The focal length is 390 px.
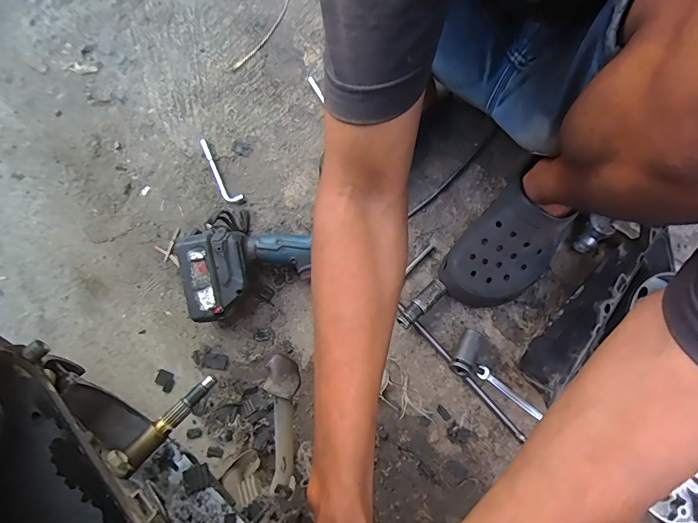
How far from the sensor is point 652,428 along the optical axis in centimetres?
22.8

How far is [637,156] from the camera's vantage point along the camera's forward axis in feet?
0.687

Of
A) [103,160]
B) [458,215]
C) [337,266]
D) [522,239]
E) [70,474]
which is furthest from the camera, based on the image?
[103,160]

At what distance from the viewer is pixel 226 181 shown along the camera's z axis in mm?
605

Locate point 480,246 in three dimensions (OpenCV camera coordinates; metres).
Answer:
(0.175, -0.020, 0.516)

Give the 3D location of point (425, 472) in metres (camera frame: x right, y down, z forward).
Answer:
(0.100, 0.274, 0.498)

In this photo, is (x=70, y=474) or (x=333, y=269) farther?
(x=333, y=269)

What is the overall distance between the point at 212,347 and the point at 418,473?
327mm

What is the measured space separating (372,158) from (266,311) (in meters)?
0.357

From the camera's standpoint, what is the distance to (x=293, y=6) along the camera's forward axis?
67.4 centimetres

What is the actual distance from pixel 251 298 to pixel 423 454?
0.318 metres

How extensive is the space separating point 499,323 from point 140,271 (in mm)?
529

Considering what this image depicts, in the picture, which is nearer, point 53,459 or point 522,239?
point 53,459

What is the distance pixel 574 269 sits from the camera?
554 mm

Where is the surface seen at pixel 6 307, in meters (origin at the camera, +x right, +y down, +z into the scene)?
(-0.501, 0.069, 0.578)

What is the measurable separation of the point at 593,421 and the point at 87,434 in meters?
0.301

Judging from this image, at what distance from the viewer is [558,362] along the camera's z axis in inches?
17.13

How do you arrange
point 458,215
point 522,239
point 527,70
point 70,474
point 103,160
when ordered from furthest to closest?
point 103,160 > point 458,215 > point 522,239 > point 527,70 > point 70,474

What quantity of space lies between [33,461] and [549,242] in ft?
1.799

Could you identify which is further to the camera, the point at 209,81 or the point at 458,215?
the point at 209,81

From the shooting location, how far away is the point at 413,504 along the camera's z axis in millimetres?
492

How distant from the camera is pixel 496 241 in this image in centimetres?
51.3

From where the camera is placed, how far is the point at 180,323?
22.27 inches
